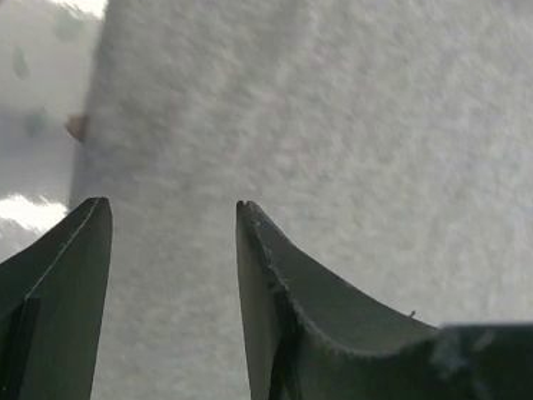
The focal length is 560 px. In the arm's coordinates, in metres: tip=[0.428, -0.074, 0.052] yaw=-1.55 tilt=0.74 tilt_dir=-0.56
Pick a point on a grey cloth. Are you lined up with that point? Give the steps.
Grey cloth: pixel (401, 60)
Where the gripper would land if it went straight down: (121, 167)
Gap right in the image ≈ 0.122 m
Gap up in the image ≈ 0.028 m
Image right, in the arm's axes = (cos(yaw), sin(yaw)) = (cos(-1.55), sin(-1.55)) = (0.021, -1.000)
Image up, in the arm's axes = (-sin(yaw), cos(yaw)) = (1.000, 0.021)
Move = gap right × image right + gap up × image up = 0.122 × (0.021, -1.000) + 0.028 × (1.000, 0.021) = (0.031, -0.121) m
Target = tip + move = (0.428, -0.074) + (0.031, -0.121) = (0.459, -0.195) m
Distance to move = √(0.031² + (-0.121)²) = 0.125 m
Lined up (within 0.02 m)? 0.125 ≥ 0.02, so no
